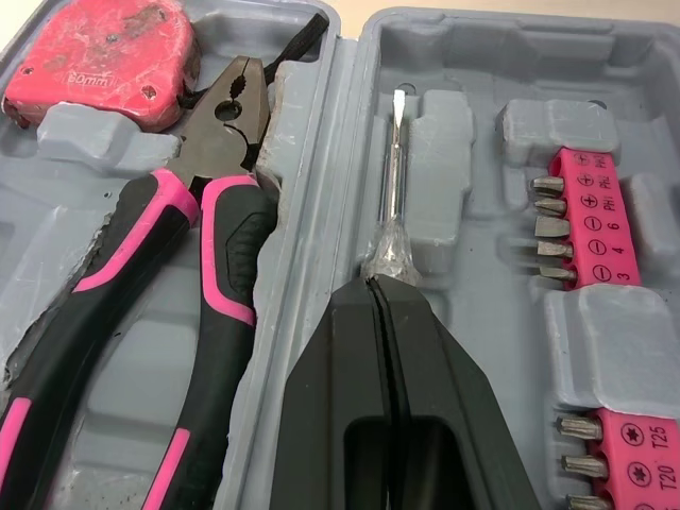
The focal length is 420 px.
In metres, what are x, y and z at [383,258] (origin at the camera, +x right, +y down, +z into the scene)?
(0.011, 0.001, 0.105)

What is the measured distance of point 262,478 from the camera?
8.5 cm

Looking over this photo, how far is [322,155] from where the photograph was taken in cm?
12.5

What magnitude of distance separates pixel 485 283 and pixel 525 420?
0.115 feet

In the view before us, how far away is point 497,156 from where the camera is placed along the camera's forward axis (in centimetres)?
13.3

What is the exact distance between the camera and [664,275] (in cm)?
10.8

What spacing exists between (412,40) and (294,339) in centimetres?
12.1

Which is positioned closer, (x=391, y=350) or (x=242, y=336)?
(x=391, y=350)

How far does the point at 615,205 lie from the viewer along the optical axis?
113 mm

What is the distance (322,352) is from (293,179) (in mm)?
67

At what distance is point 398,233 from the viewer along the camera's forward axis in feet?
0.356

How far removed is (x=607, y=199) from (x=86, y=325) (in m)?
0.144

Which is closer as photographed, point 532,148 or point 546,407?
point 546,407

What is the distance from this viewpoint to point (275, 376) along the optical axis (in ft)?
0.311

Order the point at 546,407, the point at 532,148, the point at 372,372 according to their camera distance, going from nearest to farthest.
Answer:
the point at 372,372 < the point at 546,407 < the point at 532,148

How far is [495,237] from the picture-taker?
11.8 cm

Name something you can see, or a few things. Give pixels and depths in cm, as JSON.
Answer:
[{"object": "small screwdriver", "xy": [393, 158], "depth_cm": 12.8}, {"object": "pliers", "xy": [217, 201], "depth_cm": 11.6}]

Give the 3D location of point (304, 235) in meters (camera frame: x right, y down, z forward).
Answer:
(-0.010, -0.006, 0.112)
